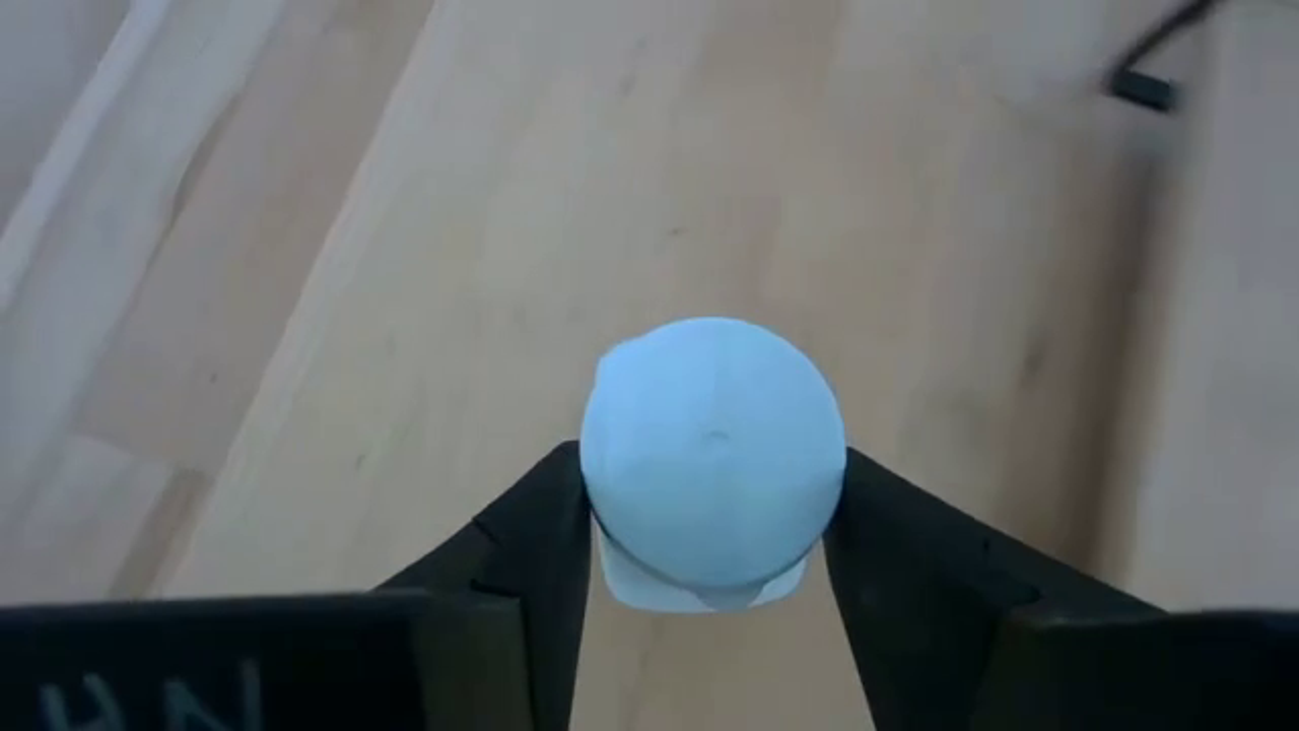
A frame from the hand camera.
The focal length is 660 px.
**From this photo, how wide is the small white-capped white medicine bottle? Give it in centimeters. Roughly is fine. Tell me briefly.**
It measures about 4 centimeters.

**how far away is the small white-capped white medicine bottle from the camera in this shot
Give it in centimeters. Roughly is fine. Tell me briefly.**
Roughly 9 centimeters from the viewpoint.

